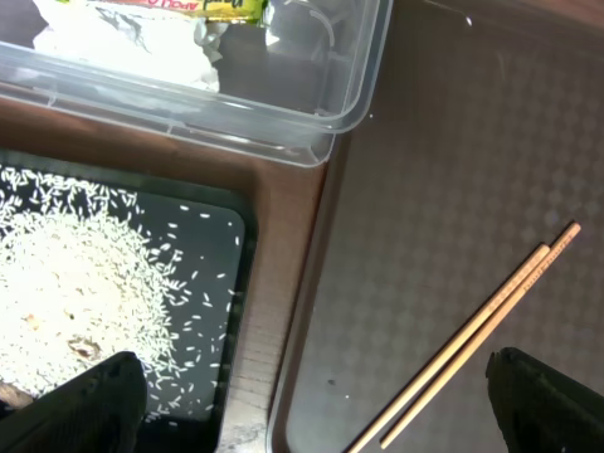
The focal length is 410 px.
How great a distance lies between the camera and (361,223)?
1.044 feet

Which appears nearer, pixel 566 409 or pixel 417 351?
pixel 566 409

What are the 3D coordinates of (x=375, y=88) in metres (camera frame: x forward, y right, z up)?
(0.323, 0.059, 0.110)

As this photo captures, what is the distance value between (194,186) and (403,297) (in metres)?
0.182

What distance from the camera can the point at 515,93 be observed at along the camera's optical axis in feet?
1.099

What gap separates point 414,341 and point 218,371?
153mm

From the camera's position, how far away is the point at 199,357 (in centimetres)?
30.3

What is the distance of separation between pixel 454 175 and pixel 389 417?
0.651 feet

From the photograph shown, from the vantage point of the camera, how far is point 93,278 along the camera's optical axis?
0.978 ft

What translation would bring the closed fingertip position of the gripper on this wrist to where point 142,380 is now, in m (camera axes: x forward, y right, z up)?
(0.004, -0.040, -0.003)

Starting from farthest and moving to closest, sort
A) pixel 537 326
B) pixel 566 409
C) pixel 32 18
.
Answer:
pixel 537 326, pixel 32 18, pixel 566 409

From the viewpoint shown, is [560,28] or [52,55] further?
[560,28]

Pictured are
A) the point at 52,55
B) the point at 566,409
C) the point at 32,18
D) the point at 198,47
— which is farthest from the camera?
the point at 32,18

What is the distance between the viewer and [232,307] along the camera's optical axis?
1.010 ft

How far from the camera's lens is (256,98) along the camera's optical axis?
1.022 feet

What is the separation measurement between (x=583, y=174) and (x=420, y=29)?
0.605 ft

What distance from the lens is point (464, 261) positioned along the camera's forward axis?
32.5 centimetres

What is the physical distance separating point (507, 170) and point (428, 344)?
15.7cm

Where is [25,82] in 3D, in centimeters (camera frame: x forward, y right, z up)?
(28.9, -19.3, 10.1)

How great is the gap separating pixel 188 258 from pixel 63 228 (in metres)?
0.090

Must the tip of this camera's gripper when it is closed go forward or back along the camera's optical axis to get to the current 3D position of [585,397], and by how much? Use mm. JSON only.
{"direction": "back", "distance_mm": 28}

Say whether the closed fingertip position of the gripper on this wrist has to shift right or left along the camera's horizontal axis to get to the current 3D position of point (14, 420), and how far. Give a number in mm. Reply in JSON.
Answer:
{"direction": "left", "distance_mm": 46}

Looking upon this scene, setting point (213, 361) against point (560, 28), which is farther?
point (560, 28)

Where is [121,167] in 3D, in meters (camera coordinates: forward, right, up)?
(0.304, -0.133, 0.043)

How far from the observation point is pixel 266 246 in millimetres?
312

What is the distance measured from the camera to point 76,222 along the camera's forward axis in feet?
0.978

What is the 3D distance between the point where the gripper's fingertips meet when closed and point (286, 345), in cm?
22.4
